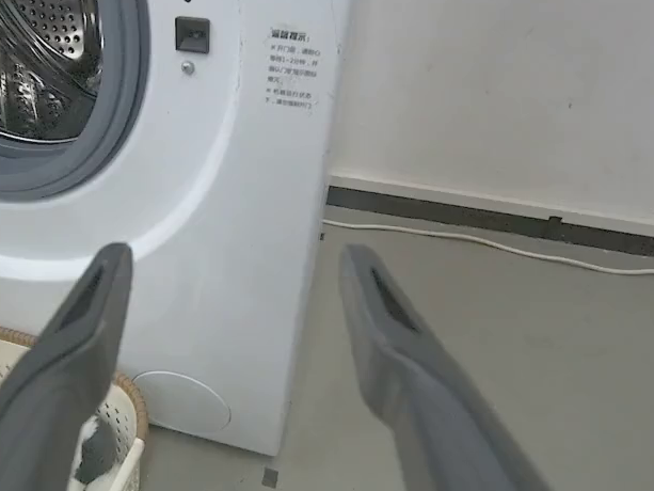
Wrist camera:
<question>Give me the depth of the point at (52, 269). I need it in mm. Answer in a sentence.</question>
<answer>The point at (52, 269) sits 454 millimetres from the camera.</answer>
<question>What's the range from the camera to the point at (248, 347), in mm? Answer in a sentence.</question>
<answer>The point at (248, 347) appears at a camera distance of 470 millimetres.</answer>
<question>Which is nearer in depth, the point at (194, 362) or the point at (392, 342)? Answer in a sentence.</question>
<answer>The nearer to the camera, of the point at (194, 362) and the point at (392, 342), is the point at (392, 342).</answer>
